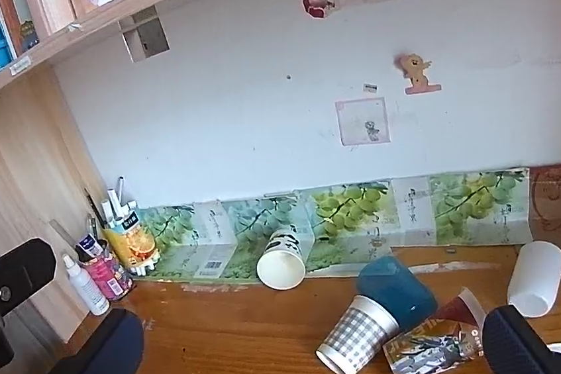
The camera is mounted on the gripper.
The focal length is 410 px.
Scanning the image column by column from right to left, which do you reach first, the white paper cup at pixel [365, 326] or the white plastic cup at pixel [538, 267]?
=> The white plastic cup
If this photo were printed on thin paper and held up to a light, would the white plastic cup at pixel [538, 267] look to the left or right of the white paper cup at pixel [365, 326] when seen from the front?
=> Right
